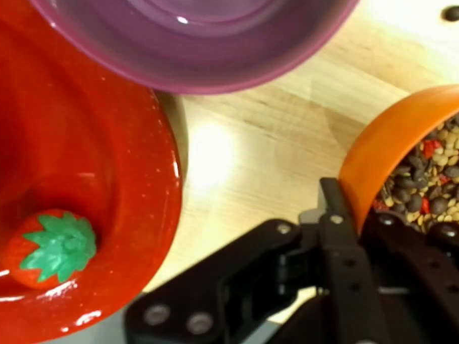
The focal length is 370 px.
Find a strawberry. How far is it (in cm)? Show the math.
Location: (50, 252)
Endpoints: (20, 227), (80, 271)
Size in the image = sqrt((80 - 20)**2 + (271 - 227)**2) = 74 px
Real size ~ 3.9 cm
Distance = focal length * real size / size in the image = 370 * 3.9 / 74 = 19.5 cm
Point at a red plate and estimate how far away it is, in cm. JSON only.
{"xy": [65, 123], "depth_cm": 19.9}
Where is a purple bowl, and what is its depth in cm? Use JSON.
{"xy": [197, 38], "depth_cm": 16.5}
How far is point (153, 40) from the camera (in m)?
0.15
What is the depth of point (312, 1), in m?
0.15
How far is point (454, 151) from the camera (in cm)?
17.8
